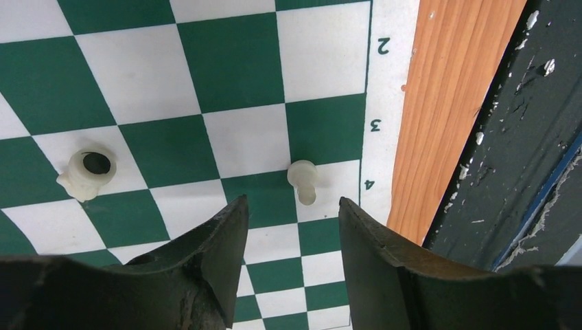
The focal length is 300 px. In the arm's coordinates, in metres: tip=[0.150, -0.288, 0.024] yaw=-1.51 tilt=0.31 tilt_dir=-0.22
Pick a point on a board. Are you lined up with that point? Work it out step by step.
Board: pixel (219, 89)
Where the gripper would land: (292, 191)
Gap right in the picture ≈ -0.032 m
Gap up in the picture ≈ 0.054 m
Picture right, in the arm's axes = (cos(yaw), sin(yaw)) = (cos(-1.51), sin(-1.51)) = (0.061, -0.998)
Picture up, in the arm's axes = (-sin(yaw), cos(yaw)) = (0.998, 0.061)
Move = gap right × picture right + gap up × picture up = -0.032 × (0.061, -0.998) + 0.054 × (0.998, 0.061) = (0.052, 0.035) m
Target = tip + move = (0.150, -0.288) + (0.052, 0.035) = (0.202, -0.253) m
Length of the move = √(0.052² + 0.035²) = 0.063 m
Lined up (within 0.02 m)? 0.063 ≥ 0.02, so no
